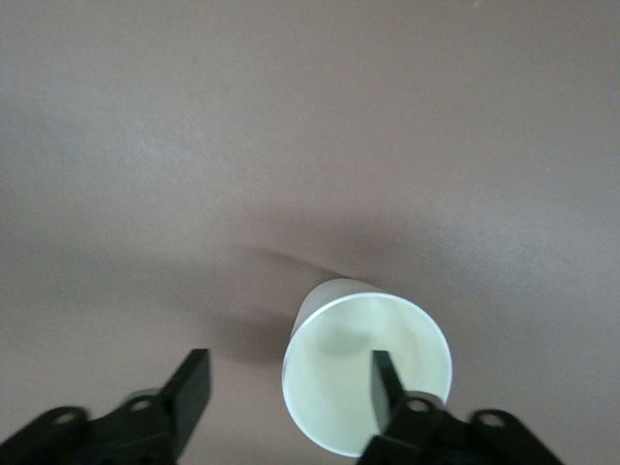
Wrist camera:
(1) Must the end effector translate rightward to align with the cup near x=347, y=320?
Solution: Yes.
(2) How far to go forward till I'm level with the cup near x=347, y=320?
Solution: 0.084 m.
